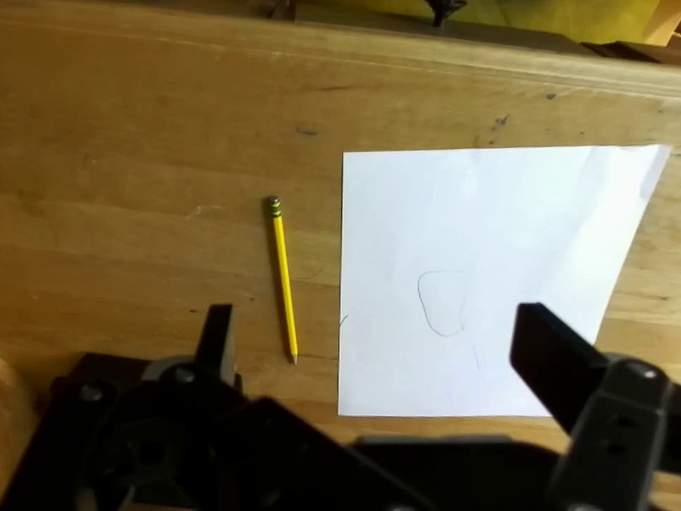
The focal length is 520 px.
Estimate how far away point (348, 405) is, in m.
0.514
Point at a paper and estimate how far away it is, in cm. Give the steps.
Position in the image: (486, 229)
Opposite edges: (341, 280), (616, 280)
Size in the image = 616 − 341 = 275 px
Actual size ≈ 21.6 cm
Distance = focal length × actual size / size in the image = 520 × 21.6 / 275 = 40.8 cm
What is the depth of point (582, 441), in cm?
8.6
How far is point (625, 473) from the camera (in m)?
0.078
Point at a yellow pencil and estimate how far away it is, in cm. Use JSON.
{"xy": [274, 201], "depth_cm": 37.8}
